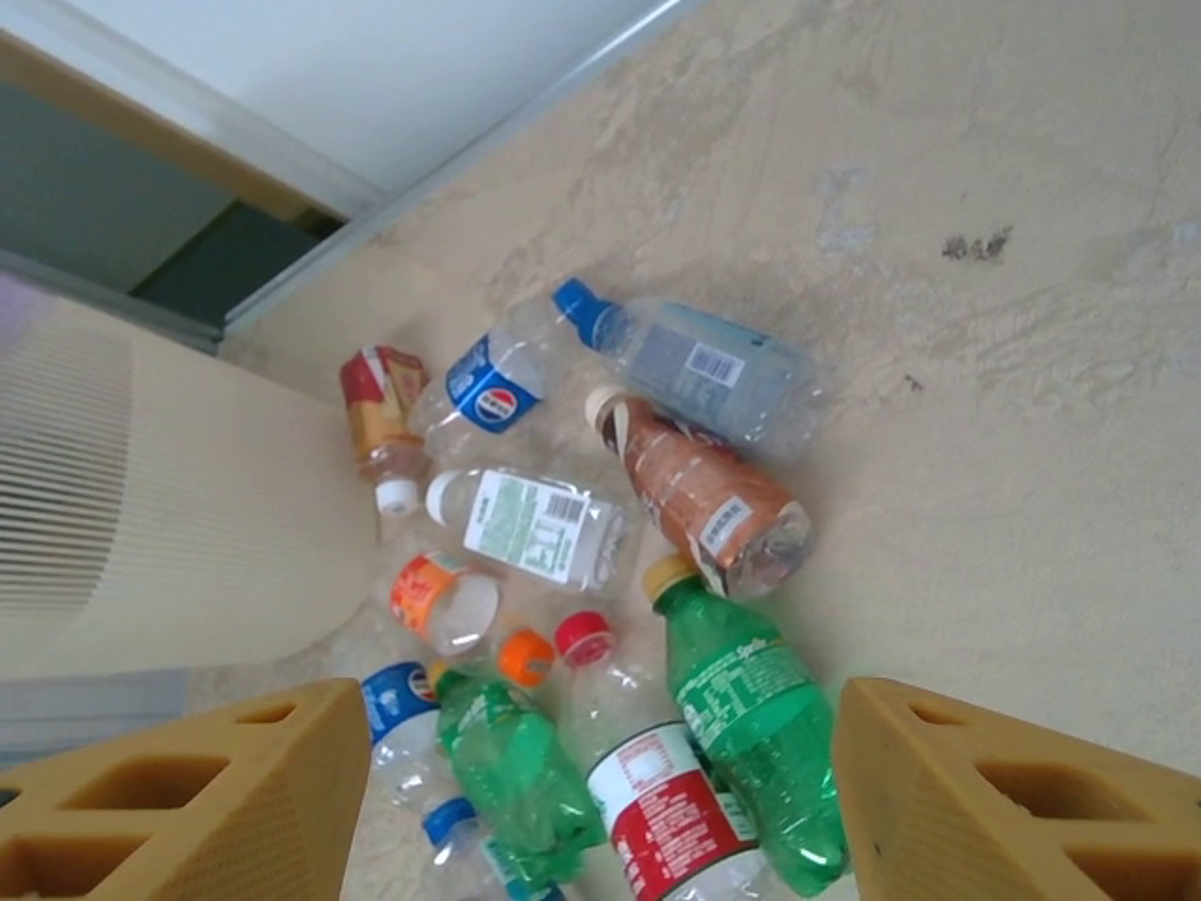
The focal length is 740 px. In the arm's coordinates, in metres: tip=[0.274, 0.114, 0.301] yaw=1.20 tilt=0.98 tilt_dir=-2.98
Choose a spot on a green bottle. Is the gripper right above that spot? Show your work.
Green bottle: pixel (751, 723)
Spot straight below the gripper: (1017, 704)
Offset right in the picture ~ -0.095 m
Offset up in the picture ~ -0.008 m
Picture right, in the arm's axes = (cos(yaw), sin(yaw)) = (cos(1.20), sin(1.20)) = (0.362, 0.932)
Picture up, in the arm's axes = (-sin(yaw), cos(yaw)) = (-0.932, 0.362)
Move = offset right * picture right + offset up * picture up = -0.095 * (0.362, 0.932) + (-0.008) * (-0.932, 0.362) = (-0.027, -0.091) m
Goal = tip + move = (0.274, 0.114) + (-0.027, -0.091) = (0.247, 0.023) m
Distance to move = sqrt((-0.027)**2 + (-0.091)**2) = 0.095 m
Lined up (within 0.02 m)? 0.095 >= 0.02, so no
